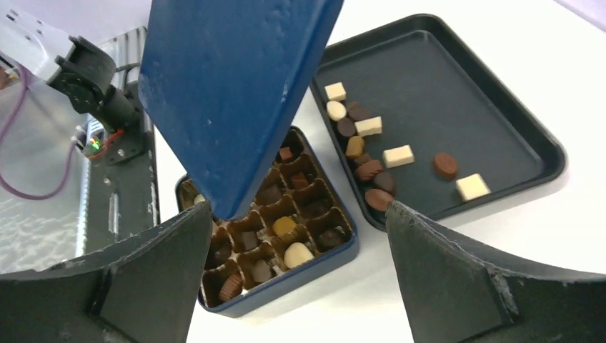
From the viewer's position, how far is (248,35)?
0.591 feet

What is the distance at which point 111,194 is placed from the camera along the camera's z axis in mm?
491

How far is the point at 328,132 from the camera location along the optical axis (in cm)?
46.2

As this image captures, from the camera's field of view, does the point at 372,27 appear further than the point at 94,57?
Yes

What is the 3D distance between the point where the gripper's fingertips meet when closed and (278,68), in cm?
7.5

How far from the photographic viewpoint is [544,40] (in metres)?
0.467

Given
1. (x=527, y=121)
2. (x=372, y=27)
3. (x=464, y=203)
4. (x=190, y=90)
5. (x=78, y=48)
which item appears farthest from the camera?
(x=372, y=27)

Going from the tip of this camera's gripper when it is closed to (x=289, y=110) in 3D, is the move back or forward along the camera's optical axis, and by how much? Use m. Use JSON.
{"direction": "forward", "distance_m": 0.021}

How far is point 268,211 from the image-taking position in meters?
0.376

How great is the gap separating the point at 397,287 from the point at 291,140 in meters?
0.224

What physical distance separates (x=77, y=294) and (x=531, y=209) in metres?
0.417

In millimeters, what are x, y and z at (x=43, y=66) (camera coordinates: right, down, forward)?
(-359, -147, 425)

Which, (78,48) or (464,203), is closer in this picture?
(464,203)

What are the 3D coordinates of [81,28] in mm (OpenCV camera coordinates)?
(-515, -335, 714)

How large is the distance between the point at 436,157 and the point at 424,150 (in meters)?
0.027

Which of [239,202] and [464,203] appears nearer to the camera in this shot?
[239,202]

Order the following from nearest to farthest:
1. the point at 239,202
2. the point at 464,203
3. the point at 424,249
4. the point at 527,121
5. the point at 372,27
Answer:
the point at 424,249 < the point at 239,202 < the point at 464,203 < the point at 527,121 < the point at 372,27

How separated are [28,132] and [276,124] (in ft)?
2.349

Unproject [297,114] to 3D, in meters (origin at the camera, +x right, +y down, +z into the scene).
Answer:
(-0.006, -0.093, 0.495)

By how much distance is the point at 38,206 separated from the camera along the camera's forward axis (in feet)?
1.689

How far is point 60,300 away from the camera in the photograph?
55 millimetres

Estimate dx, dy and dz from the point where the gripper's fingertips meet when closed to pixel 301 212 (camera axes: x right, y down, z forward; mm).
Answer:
(1, 31, 223)

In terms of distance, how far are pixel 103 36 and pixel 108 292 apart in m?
0.878

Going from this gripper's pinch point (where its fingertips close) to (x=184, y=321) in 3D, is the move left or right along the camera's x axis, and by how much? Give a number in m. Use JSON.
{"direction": "left", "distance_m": 0.041}

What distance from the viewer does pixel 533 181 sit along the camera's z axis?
338 mm

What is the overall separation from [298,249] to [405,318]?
13.4 centimetres

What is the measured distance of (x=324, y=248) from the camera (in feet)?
1.166
